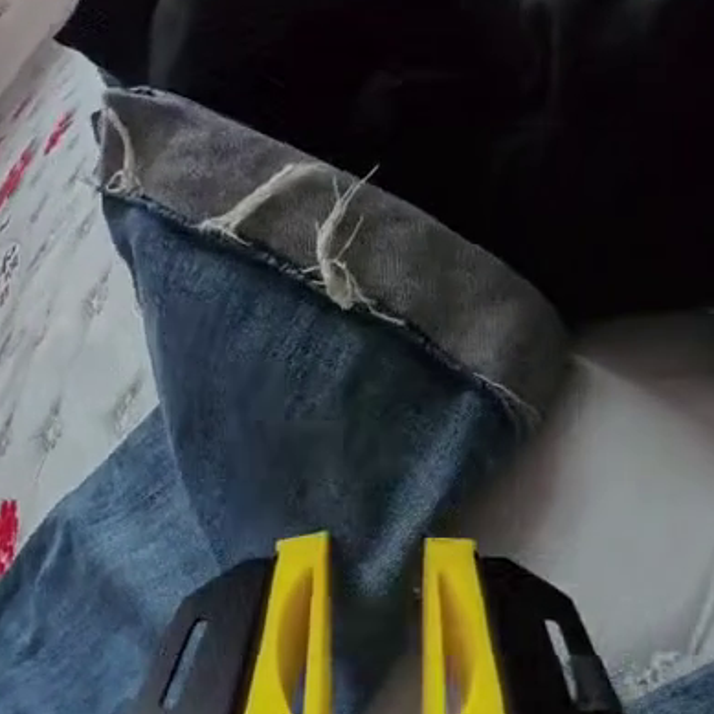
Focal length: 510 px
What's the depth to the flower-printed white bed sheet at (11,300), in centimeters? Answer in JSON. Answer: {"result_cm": 60.6}
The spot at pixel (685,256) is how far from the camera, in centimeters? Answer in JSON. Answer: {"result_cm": 15.1}
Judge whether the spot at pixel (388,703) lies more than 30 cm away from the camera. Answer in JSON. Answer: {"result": false}
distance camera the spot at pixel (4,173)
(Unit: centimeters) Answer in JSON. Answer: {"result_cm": 97.3}
